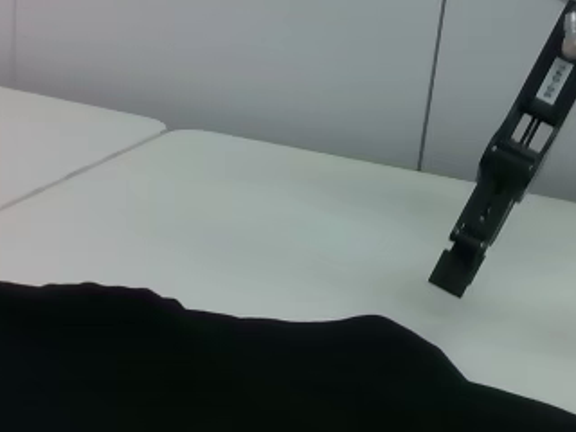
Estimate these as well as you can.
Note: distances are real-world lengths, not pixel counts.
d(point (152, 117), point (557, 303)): 45 centimeters
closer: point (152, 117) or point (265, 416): Point (265, 416)
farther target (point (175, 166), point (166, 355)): Point (175, 166)
